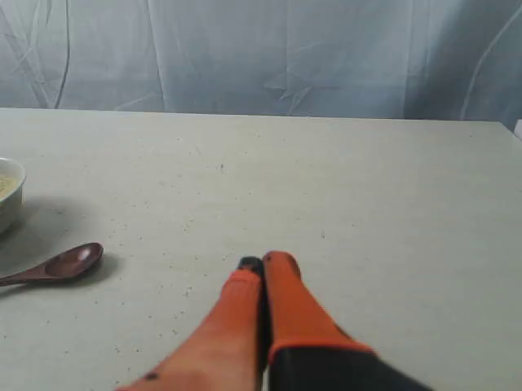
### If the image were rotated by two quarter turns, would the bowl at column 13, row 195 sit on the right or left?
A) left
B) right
B

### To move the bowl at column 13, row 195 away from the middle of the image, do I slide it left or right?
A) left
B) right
A

